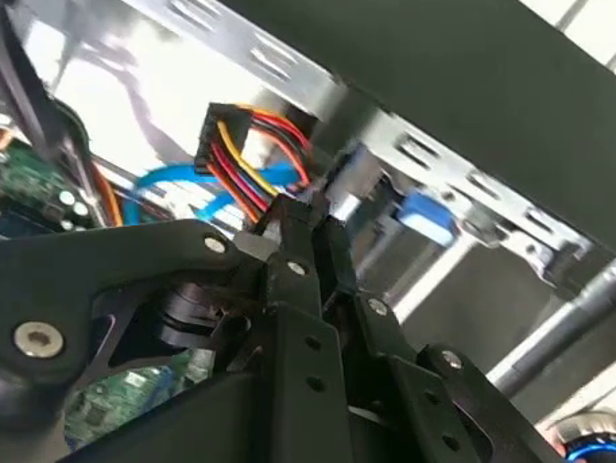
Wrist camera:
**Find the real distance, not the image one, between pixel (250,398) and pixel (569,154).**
11.3 cm

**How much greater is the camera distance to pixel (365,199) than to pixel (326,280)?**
4.5 cm

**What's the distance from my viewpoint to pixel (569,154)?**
14.9 cm

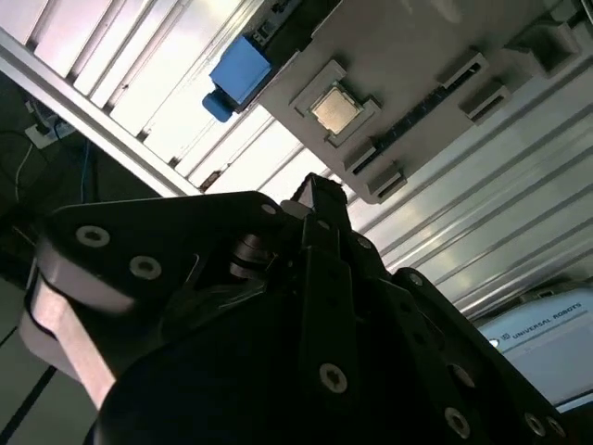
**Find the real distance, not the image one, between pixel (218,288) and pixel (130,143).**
32.7 cm

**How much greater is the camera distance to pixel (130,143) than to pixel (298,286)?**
28.3 cm

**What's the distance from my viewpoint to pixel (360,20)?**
30.0 cm

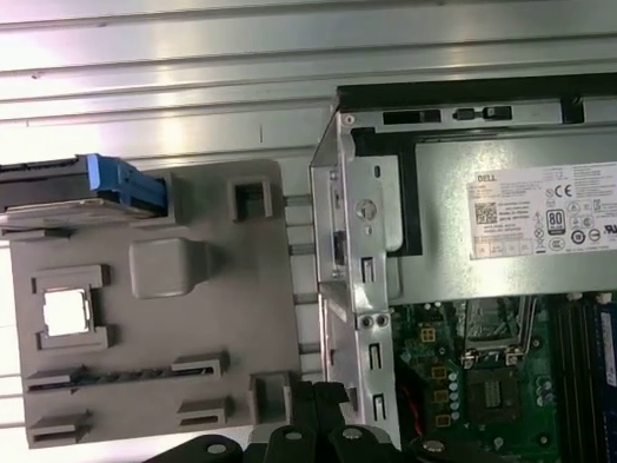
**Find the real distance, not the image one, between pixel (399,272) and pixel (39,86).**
33.1 cm

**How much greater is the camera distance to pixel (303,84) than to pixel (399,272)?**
16.1 cm

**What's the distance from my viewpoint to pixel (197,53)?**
37.7 cm

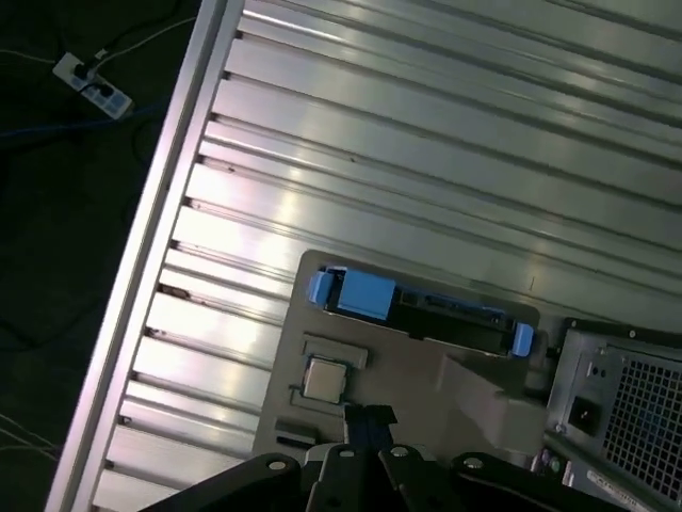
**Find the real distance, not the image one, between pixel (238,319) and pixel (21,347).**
114.3 cm

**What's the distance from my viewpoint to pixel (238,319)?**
37.2 cm

